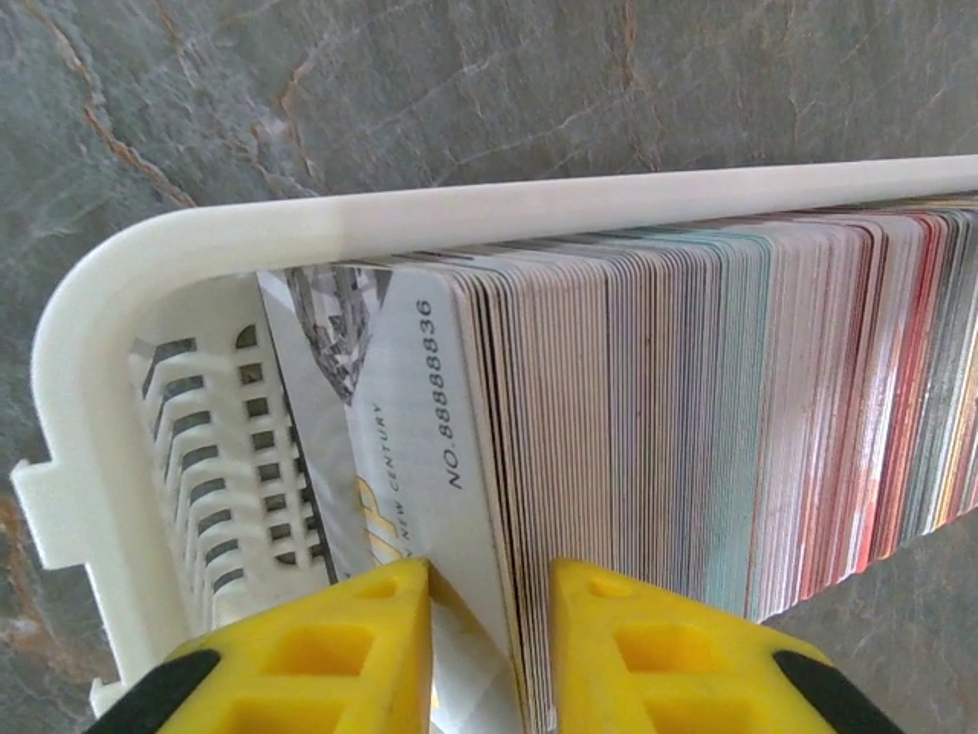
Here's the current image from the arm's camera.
(1) Should the gripper move right or left so that it ends up farther from the tilted card located at (420,399)?
Solution: right
(2) Which vertical direction in the frame gets the card holder located at (459,207) over to the tilted card located at (420,399)?
Solution: down
